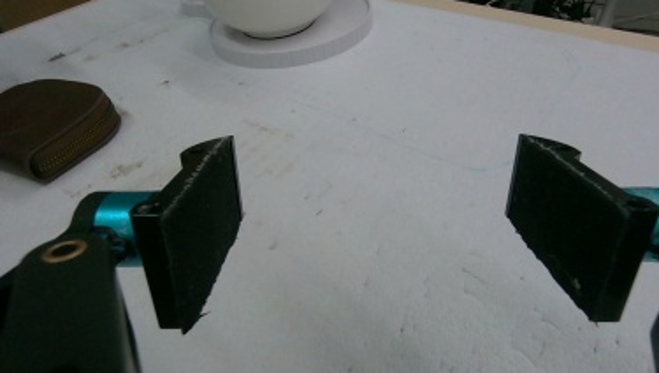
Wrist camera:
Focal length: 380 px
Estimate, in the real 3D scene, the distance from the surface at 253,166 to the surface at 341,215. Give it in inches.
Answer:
Around 2.9 in.
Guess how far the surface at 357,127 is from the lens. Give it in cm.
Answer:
Around 26.8 cm.
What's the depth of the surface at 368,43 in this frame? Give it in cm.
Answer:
Around 35.5 cm.
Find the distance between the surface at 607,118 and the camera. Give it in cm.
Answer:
Around 24.2 cm.
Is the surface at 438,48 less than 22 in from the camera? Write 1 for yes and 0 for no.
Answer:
1
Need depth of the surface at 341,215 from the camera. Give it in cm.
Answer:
Around 21.4 cm.
